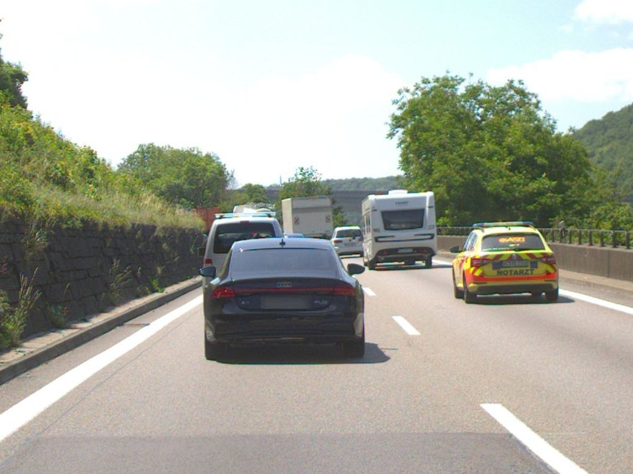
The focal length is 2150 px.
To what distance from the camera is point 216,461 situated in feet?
46.0

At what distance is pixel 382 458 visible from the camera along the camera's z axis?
14.4m

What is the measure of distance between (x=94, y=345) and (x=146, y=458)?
557 inches

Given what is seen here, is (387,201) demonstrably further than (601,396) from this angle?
Yes

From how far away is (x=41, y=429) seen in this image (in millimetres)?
16516

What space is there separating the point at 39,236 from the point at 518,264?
12.6 m

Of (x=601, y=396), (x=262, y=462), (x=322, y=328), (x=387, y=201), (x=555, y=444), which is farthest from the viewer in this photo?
(x=387, y=201)

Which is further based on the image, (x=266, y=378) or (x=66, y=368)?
(x=66, y=368)

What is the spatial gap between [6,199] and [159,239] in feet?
82.0

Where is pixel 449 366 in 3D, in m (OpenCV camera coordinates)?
(1.48, 1.44, 23.98)

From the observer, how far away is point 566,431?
16441 millimetres

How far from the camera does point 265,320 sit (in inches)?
934

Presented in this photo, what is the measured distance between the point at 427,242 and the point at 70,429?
186ft

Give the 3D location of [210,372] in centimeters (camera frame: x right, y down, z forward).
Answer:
(-115, 145, 2308)

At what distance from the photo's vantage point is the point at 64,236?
33.6 m

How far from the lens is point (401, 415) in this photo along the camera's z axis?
17820 millimetres

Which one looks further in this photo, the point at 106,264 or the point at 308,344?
the point at 106,264

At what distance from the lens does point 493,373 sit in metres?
22.8

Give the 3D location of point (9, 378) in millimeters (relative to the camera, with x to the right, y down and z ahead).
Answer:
(-2990, 1372, 20810)

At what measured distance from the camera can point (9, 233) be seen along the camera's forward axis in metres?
27.4

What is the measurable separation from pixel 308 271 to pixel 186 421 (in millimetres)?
6831

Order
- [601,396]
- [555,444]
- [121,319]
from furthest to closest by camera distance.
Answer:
[121,319], [601,396], [555,444]

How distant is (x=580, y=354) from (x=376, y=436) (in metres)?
10.6
